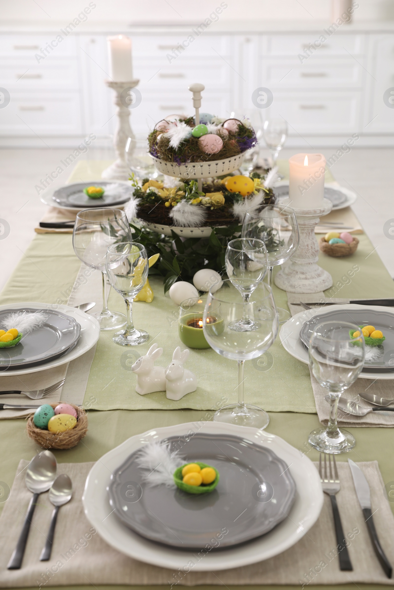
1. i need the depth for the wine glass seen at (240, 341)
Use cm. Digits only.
109.5
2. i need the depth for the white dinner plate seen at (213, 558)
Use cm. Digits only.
91.2
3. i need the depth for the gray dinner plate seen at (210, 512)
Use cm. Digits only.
96.3
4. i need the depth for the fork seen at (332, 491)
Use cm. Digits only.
102.6
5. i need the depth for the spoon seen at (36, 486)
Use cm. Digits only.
104.2
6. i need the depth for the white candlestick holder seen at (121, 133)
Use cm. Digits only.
253.8
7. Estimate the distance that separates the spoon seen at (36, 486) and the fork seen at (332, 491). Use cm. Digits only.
36.0
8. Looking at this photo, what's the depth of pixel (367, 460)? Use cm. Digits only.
108.9
